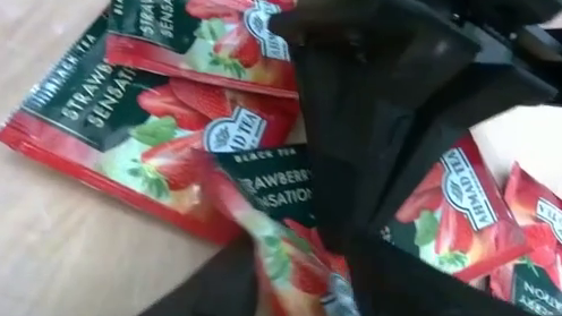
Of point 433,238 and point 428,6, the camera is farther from point 433,238.
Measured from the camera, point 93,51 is 11.7 centimeters away.
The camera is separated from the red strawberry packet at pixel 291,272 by 10.5 centimeters.
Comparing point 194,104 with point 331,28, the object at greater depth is point 194,104.
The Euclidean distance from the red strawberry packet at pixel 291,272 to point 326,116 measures 4.7 centimeters.
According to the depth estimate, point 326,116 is 11.0 centimeters from the camera.
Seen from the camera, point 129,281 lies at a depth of 9.7 centimeters.
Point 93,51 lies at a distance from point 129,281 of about 7.4 centimeters.
